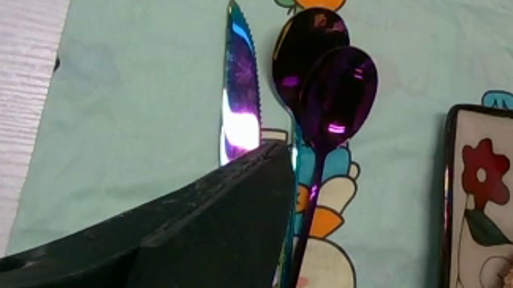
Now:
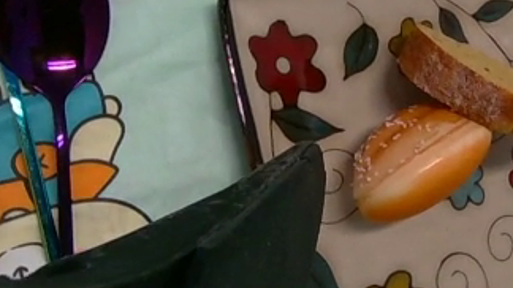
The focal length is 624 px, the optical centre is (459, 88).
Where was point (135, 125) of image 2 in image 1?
[364, 191]
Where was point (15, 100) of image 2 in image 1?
[294, 147]
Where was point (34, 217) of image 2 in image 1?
hidden
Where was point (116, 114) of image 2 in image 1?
[354, 178]
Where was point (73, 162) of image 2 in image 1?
[318, 205]
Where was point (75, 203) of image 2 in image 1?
[310, 238]
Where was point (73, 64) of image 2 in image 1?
[343, 130]
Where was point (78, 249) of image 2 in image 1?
[301, 275]
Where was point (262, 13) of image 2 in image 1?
[477, 129]
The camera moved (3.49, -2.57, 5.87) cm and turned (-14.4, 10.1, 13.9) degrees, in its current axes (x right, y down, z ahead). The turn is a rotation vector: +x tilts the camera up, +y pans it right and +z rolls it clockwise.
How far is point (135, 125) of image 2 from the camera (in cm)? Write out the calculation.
Same point in image 1: (364, 191)
Lens distortion: small
Corrected for the turn = (364, 191) rotated by (14.4, -10.1, -13.9) degrees = (260, 69)
Shift in x = 260 - 135 = 125 px
Pixels from centre = 260 - 459 = -199 px
Depth = (focal length * move right - pixels from centre * move ahead) / shift = (624 * 3.49 - (-199) * 5.87) / 125 = (2177.76 - (-1168.13)) / 125 = 3345.89 / 125 = 26.8 cm
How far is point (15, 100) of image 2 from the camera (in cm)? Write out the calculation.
Same point in image 1: (294, 147)
Lens distortion: too large to triangulate
Depth by eye ~ 23.7 cm
